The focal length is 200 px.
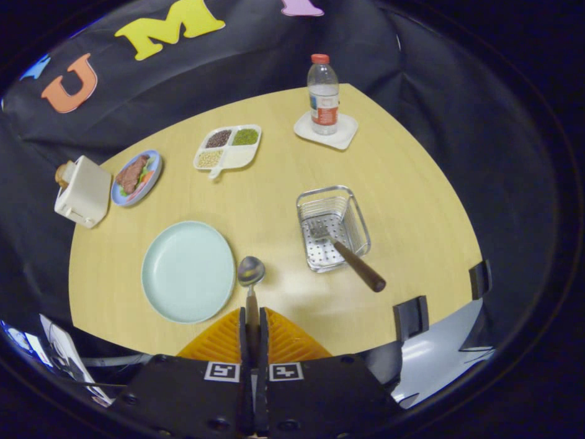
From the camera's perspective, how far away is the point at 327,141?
1.351ft

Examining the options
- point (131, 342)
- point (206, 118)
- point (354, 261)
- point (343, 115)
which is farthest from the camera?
point (206, 118)

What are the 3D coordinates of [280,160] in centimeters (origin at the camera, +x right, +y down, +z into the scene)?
(-2.2, -14.5, 41.4)

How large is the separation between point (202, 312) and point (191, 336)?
0.218 ft

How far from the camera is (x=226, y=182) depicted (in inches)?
15.91

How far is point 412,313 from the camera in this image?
0.739 ft

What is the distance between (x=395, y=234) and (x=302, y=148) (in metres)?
0.281

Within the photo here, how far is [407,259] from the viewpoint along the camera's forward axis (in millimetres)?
284

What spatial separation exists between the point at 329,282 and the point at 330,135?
1.172 ft

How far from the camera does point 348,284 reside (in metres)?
0.282

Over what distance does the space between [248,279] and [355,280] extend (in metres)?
0.181

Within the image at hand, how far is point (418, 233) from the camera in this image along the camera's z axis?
30.3 cm

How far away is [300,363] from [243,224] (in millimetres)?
314

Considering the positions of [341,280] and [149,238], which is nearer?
[341,280]

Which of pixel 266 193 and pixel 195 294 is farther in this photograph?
pixel 266 193

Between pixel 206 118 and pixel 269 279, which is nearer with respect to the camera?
pixel 269 279

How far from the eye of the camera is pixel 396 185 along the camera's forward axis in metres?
0.354

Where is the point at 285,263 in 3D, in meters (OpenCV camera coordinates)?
(-0.010, 0.080, 0.313)

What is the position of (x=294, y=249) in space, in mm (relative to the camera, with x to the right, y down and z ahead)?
(5, 56, 322)

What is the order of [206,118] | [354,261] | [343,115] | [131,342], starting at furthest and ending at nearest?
1. [206,118]
2. [343,115]
3. [131,342]
4. [354,261]

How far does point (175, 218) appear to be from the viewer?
0.380 m

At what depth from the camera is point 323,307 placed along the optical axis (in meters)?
0.270

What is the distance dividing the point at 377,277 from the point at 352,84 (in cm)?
92.7
